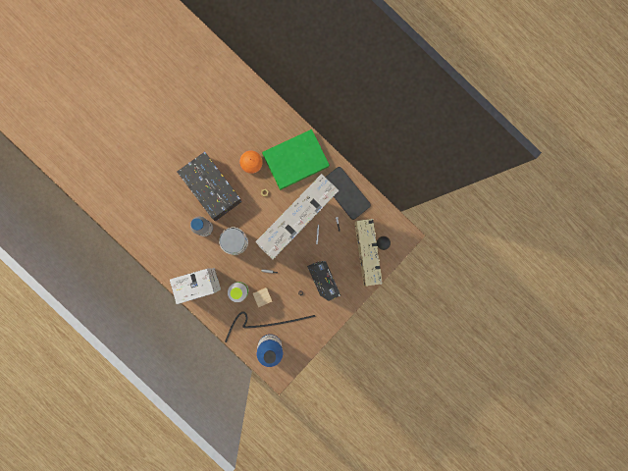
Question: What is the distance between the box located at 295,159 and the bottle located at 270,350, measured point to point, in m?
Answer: 0.52 m.

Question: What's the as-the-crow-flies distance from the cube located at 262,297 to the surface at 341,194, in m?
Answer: 0.37 m.

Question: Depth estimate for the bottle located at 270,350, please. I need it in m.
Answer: 1.11 m.

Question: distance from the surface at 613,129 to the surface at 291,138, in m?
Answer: 1.91 m.

